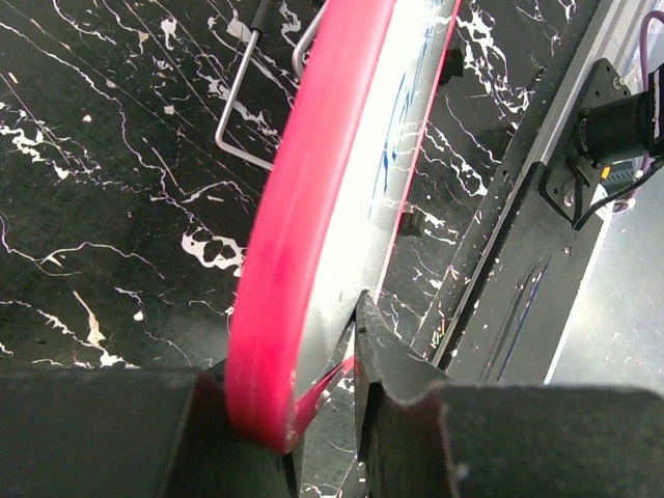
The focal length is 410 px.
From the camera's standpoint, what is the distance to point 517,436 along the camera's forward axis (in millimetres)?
31

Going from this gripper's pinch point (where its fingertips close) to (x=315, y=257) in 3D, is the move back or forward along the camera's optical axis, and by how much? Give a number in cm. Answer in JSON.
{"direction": "back", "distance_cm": 8.7}

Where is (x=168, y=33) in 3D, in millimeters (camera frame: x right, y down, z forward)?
(-110, -147, 268)

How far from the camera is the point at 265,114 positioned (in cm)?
29.6

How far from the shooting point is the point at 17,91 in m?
0.231

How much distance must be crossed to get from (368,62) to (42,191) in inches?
9.63

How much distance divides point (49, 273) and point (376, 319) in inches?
8.44

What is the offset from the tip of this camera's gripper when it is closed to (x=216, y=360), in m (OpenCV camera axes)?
(-0.078, 0.054, 0.125)

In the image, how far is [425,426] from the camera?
0.041 m

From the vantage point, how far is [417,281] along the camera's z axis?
1.148 ft

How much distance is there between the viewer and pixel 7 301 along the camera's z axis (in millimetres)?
226

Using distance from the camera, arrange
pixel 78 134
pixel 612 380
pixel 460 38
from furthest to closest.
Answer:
pixel 612 380 > pixel 460 38 > pixel 78 134

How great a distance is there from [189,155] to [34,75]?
95mm

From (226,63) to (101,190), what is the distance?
12.3 centimetres

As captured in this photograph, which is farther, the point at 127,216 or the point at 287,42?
the point at 287,42

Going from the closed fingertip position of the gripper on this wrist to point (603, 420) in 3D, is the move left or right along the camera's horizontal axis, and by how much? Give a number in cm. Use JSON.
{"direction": "right", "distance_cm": 2.3}

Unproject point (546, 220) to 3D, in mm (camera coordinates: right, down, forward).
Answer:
(223, -34, 422)

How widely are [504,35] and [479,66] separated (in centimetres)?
5.4

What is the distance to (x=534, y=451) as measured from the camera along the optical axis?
0.030 metres

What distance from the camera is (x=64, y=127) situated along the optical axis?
9.48 inches

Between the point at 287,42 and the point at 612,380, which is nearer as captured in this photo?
the point at 287,42

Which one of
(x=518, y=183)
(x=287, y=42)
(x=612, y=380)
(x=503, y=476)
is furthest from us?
(x=612, y=380)

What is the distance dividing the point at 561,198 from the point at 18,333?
1.559 feet

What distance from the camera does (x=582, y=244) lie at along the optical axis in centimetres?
44.2

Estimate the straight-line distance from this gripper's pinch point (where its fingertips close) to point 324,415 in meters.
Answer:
0.191

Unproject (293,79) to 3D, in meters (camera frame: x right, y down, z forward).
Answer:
(-0.031, -0.132, 0.307)

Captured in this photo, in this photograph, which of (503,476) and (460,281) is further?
(460,281)
